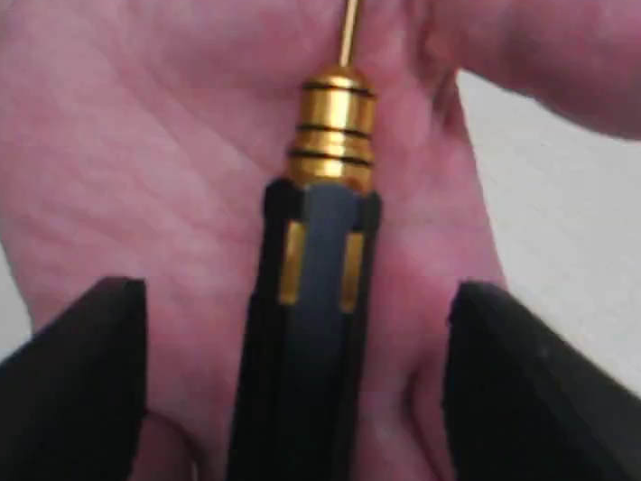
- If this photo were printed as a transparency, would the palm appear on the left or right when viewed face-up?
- left
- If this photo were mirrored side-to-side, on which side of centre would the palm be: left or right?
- right
